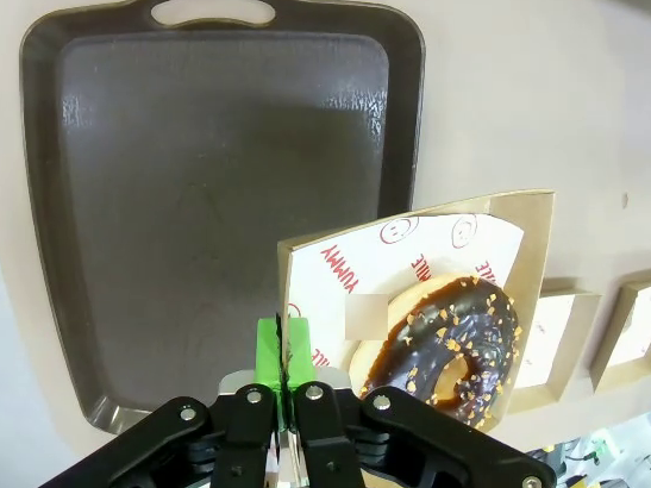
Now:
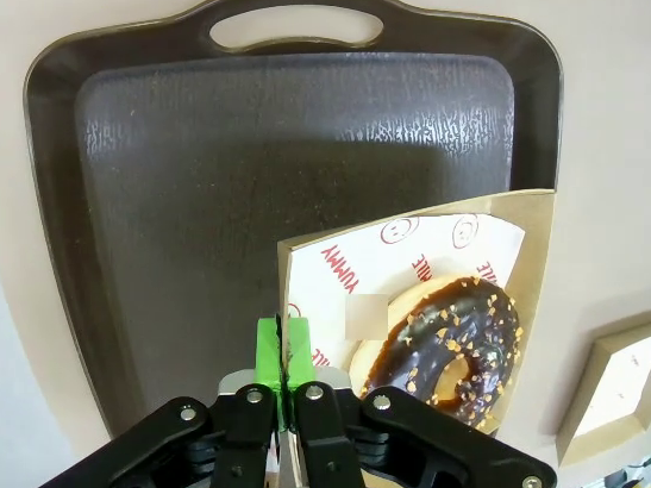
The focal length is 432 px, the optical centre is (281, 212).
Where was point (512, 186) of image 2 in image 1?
[386, 140]
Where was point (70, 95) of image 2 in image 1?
[52, 55]
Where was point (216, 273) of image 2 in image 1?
[147, 194]
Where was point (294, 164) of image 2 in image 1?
[207, 112]
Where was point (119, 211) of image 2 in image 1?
[80, 142]
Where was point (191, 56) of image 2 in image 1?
[138, 30]
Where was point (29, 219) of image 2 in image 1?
[13, 148]
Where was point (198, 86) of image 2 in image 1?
[142, 52]
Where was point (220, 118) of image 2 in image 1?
[156, 76]
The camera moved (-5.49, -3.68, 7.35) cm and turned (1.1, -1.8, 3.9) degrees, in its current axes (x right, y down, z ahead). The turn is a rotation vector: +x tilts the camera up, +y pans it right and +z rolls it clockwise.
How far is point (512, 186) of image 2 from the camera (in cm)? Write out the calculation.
Same point in image 1: (386, 140)
Lens distortion: too large to triangulate
Depth ≈ 23.3 cm
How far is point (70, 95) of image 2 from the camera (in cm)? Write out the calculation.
Same point in image 1: (52, 55)
Lens distortion: too large to triangulate
Depth ≈ 21.5 cm
